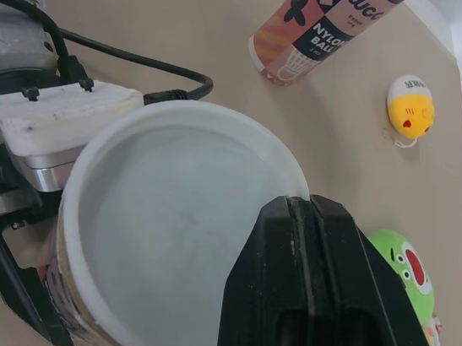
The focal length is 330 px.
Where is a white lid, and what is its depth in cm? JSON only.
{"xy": [167, 190], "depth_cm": 9.9}
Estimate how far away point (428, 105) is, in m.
0.450
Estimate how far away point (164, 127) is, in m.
0.093
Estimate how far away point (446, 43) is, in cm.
73.0
